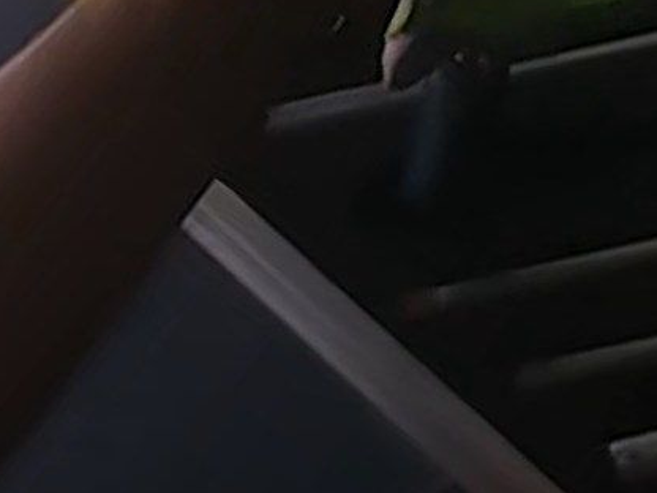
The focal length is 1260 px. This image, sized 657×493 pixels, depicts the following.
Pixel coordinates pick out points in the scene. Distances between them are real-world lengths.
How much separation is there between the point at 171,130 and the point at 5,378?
88 millimetres

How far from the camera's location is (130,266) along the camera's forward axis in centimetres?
38.3

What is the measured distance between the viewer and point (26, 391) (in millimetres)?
386

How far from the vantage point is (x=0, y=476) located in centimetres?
39.0

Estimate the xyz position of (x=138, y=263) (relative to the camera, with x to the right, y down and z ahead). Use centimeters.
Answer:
(-5.6, 0.5, 38.3)

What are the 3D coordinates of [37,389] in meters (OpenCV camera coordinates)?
(-0.086, 0.043, 0.387)

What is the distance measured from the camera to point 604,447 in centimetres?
46.7

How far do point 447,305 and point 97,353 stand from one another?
0.146 m

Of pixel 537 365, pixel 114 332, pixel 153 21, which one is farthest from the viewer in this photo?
pixel 537 365

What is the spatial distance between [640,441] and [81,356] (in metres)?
0.209

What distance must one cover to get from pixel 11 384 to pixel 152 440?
2.02 inches

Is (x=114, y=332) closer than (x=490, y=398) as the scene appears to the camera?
Yes

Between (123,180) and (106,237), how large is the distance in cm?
1.8

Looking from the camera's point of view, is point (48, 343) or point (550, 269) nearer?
point (48, 343)

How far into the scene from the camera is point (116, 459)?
16.02 inches

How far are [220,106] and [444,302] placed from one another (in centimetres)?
14.5

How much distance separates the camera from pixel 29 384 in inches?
15.18

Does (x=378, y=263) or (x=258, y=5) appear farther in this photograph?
(x=378, y=263)

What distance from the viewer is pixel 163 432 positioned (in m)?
0.413

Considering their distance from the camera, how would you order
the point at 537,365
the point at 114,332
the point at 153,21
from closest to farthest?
the point at 153,21, the point at 114,332, the point at 537,365

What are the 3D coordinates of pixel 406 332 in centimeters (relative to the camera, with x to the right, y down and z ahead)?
(3.0, 3.3, 48.1)

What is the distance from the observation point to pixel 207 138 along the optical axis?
37.6 cm

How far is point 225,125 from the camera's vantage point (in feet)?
1.232
